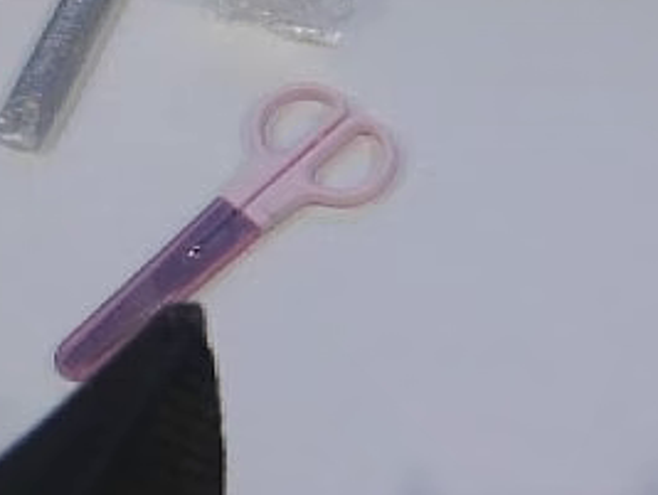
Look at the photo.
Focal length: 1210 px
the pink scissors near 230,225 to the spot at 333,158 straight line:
4.1 cm
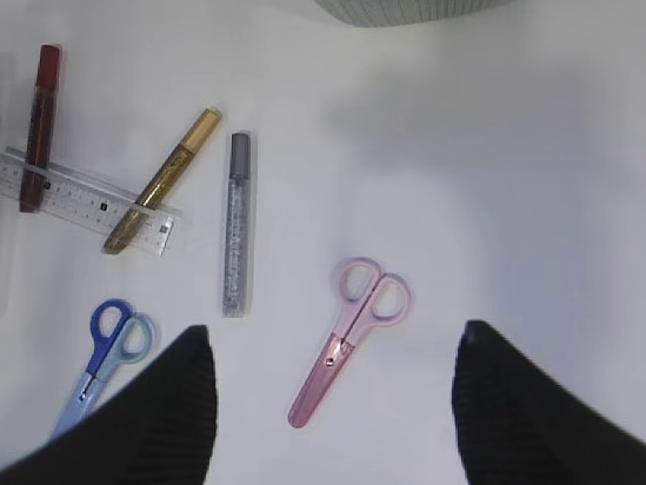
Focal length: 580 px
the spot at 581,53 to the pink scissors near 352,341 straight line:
24.0 cm
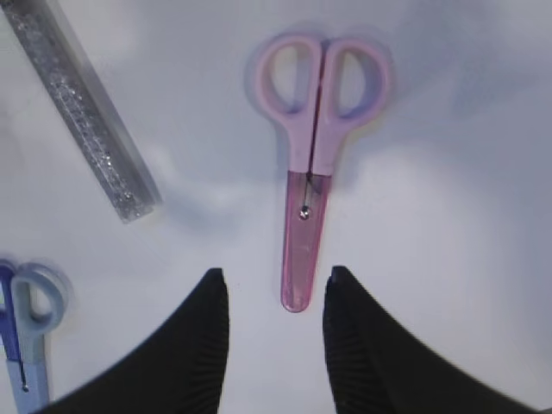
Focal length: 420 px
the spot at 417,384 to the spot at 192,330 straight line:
4.3 cm
